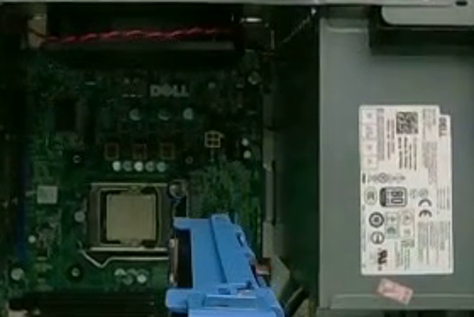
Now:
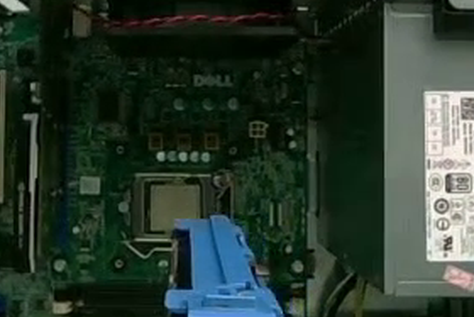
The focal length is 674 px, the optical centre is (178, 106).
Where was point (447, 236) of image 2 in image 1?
[382, 250]
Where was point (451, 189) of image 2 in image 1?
[386, 202]
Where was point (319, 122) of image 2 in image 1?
[275, 132]
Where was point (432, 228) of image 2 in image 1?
[367, 241]
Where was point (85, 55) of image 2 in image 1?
[42, 65]
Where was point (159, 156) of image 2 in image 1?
[115, 166]
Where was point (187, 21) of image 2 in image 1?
[122, 36]
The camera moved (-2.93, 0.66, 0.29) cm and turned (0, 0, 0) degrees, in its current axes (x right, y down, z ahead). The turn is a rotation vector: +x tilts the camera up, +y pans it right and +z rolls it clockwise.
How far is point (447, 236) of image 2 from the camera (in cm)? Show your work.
In image 1: (382, 250)
Lens distortion: small
With the camera's turn undone = (382, 250) rotated by (0, 0, 0) degrees = (382, 250)
Shift in x = 382 - 447 = -65 px
Pixels from centre = 382 - 178 = 204 px
Depth = (focal length * move right - pixels from centre * move ahead) / shift = (674 * (-2.93) - 204 * 0.29) / (-65) = (-1974.82 - 59.16) / (-65) = -2033.98 / (-65) = 31.3 cm
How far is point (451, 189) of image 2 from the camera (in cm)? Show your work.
In image 1: (386, 202)
Lens distortion: small
With the camera's turn undone = (386, 202) rotated by (0, 0, 0) degrees = (386, 202)
Shift in x = 386 - 451 = -65 px
Pixels from centre = 386 - 178 = 208 px
Depth = (focal length * move right - pixels from centre * move ahead) / shift = (674 * (-2.93) - 208 * 0.29) / (-65) = (-1974.82 - 60.32) / (-65) = -2035.14 / (-65) = 31.3 cm
